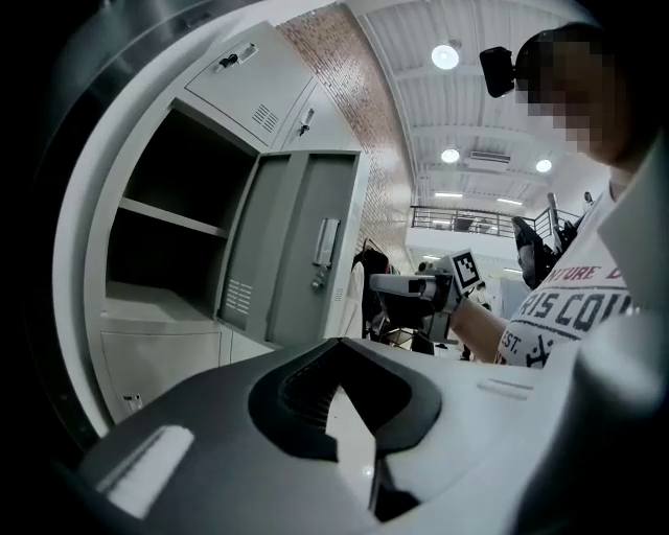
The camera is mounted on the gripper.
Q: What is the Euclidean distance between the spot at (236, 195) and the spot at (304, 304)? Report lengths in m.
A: Roughly 0.330 meters in a straight line.
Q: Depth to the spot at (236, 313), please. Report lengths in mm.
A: 300 millimeters from the camera.
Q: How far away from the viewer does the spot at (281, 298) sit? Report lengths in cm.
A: Looks like 28.2 centimeters.
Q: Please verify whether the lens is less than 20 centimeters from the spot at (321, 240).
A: No
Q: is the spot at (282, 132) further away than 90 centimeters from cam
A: No
